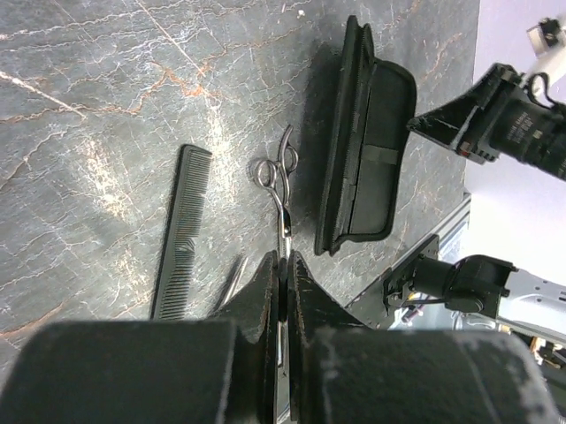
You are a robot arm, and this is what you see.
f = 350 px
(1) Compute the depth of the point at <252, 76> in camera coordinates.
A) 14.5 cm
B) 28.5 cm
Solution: B)
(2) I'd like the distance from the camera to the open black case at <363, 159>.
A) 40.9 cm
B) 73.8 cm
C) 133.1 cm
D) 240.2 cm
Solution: A)
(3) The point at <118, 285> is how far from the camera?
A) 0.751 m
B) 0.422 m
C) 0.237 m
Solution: C)
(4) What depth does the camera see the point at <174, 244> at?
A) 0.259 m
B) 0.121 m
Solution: A)
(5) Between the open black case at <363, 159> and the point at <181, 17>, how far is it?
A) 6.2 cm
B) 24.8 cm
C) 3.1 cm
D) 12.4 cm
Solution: B)
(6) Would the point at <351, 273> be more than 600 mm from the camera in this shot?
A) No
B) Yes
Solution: A)
